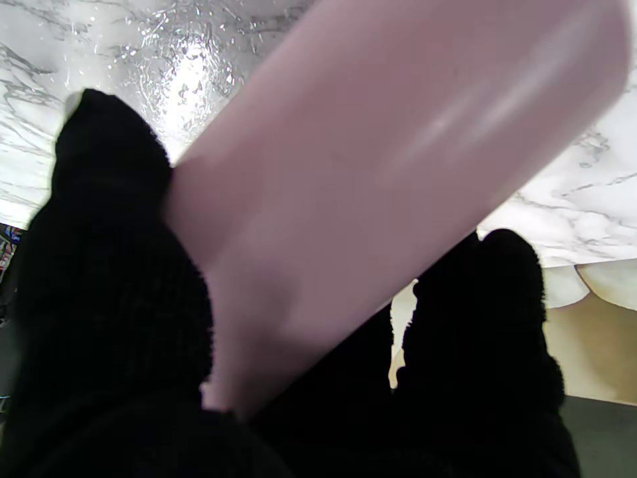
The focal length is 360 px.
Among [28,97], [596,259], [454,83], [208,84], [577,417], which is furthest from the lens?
[577,417]

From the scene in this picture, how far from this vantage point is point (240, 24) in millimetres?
180

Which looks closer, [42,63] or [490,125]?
[490,125]

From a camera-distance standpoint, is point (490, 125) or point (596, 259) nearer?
point (490, 125)

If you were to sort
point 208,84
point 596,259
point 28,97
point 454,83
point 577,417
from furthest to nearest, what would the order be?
1. point 577,417
2. point 596,259
3. point 28,97
4. point 208,84
5. point 454,83

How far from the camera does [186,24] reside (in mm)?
188

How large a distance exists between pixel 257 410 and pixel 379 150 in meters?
0.079

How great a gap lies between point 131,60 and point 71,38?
32 millimetres

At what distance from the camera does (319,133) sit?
3.33 inches

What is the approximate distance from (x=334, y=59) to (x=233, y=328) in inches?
2.73

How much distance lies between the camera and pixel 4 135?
356 mm

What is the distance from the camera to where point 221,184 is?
0.287ft

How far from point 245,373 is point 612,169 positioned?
0.243m

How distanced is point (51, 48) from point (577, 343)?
0.595 meters

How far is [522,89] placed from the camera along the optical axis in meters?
0.084

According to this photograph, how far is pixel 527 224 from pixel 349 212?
270 millimetres

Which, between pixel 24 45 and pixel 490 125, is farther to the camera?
pixel 24 45

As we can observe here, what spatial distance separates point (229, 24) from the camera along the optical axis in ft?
0.596

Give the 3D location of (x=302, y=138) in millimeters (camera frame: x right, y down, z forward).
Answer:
(-4, -23, 85)

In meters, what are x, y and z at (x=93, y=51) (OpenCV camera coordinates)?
(-0.131, -0.109, 0.222)

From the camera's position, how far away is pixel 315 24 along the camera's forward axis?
89 mm

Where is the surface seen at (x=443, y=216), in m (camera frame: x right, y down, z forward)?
(0.033, -0.006, 0.095)

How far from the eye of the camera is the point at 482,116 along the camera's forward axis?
0.085 m
